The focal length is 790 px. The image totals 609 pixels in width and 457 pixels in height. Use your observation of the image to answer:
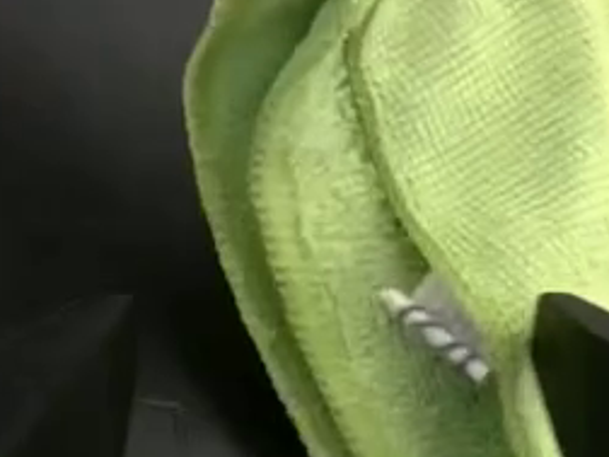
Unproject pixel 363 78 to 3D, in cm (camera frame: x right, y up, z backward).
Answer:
(0.9, 2.3, -11.9)

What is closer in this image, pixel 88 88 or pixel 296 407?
pixel 296 407

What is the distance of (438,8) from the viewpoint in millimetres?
129

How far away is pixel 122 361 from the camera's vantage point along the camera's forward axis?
0.318ft

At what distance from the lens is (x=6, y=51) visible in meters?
0.176

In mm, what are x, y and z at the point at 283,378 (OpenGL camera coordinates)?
(-4, -24, -129)

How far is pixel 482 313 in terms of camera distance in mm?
114

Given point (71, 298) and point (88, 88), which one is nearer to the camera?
point (71, 298)

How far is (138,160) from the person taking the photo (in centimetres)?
16.8

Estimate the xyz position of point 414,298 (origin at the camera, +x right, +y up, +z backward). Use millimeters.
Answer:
(16, -10, -121)

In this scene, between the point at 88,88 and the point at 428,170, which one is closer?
the point at 428,170

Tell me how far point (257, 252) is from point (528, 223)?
0.042m

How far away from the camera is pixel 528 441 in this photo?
113 mm

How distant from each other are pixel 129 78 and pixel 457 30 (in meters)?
0.084

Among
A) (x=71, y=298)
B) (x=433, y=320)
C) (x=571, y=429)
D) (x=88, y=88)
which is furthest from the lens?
(x=88, y=88)

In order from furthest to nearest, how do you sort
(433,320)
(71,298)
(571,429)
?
(71,298) > (433,320) > (571,429)

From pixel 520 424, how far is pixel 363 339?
0.025m

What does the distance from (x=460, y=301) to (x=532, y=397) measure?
1.6 centimetres

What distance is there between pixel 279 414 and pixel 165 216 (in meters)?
0.047

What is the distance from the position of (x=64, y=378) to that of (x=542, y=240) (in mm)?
76

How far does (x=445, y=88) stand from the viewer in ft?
0.410

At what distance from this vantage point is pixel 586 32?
13.8 cm

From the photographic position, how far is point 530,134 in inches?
5.08
